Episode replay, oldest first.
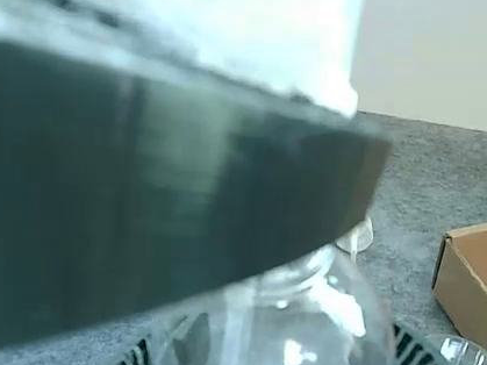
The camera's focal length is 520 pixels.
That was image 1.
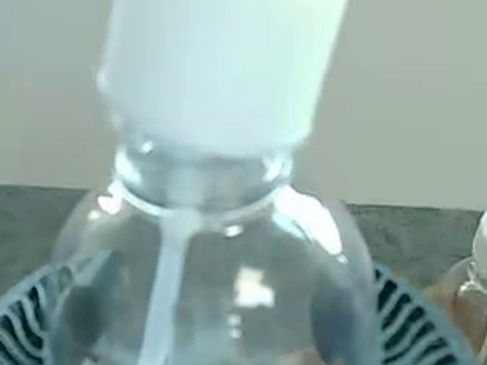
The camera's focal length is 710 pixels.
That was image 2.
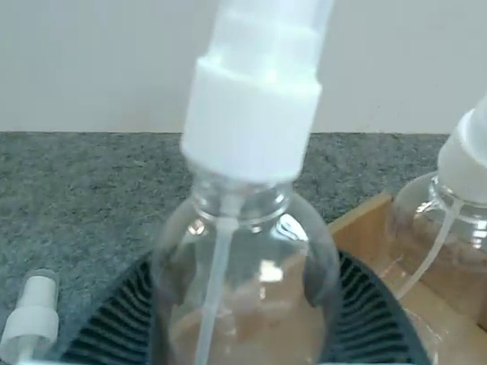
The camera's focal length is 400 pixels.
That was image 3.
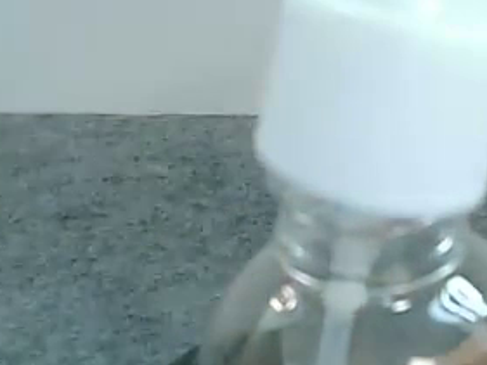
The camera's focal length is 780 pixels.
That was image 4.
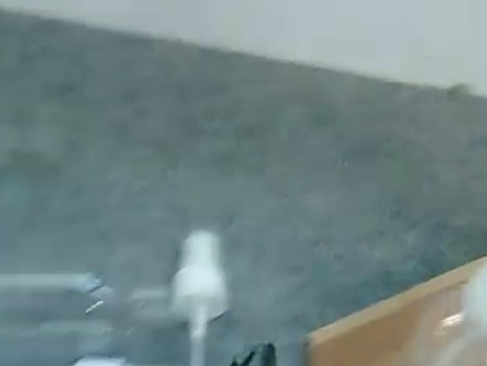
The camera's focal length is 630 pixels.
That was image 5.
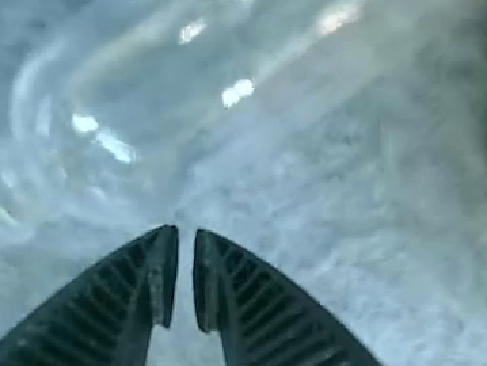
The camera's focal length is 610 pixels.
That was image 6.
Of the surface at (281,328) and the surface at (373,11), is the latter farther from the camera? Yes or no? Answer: yes
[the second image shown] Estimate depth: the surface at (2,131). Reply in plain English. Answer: The depth is 46.7 cm.
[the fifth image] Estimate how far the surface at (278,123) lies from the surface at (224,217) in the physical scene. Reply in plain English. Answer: Close to 7.5 cm.
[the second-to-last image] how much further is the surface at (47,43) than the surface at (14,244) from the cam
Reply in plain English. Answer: Just about 10.4 cm.
